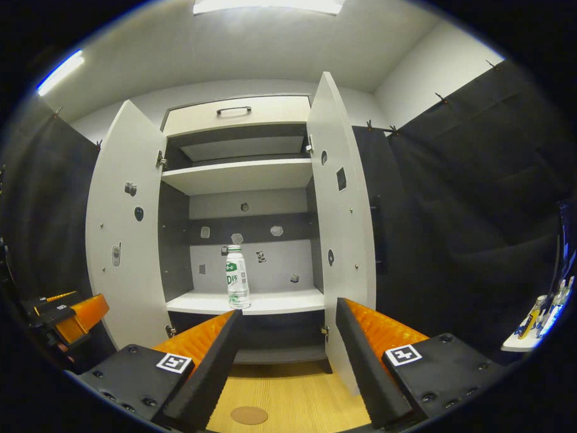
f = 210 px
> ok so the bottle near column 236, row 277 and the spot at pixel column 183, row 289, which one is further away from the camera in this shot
The spot at pixel column 183, row 289
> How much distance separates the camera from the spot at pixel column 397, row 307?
98.0 centimeters
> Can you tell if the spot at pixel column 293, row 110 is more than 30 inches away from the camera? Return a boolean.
False
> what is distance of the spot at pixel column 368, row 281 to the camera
27.7 centimeters
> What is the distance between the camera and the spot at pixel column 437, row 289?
86.6 centimeters
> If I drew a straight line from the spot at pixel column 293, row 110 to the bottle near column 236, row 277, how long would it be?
64.2 centimeters
